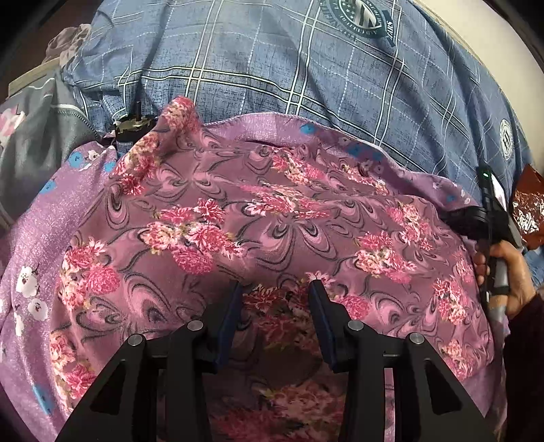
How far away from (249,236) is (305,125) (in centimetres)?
18.4

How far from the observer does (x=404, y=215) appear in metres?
0.200

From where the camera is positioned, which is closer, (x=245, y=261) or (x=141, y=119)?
(x=245, y=261)

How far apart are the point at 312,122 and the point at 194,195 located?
0.597 feet

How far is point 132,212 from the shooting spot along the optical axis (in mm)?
116

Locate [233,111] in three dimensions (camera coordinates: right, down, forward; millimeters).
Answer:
(-49, -151, 229)

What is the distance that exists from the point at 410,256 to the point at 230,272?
0.157 metres

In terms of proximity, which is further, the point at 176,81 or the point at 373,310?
the point at 176,81

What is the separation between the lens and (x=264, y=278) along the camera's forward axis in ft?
0.371

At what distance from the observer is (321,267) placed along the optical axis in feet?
0.413

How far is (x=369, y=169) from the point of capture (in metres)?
0.256

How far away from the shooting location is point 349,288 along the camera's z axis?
0.400ft

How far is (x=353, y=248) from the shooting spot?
0.145 metres

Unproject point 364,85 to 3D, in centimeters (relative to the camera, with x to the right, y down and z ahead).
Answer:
(12.7, -20.5, 22.3)

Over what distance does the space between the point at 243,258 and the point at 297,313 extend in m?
0.042

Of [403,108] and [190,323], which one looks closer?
[190,323]

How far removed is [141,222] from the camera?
114mm

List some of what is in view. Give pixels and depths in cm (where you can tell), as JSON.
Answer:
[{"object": "pink floral cloth", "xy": [265, 210], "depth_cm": 14.4}, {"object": "purple cloth", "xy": [41, 218]}, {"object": "blue checked bedsheet", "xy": [272, 67], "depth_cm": 20.5}, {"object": "reddish foil packet", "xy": [524, 210]}]
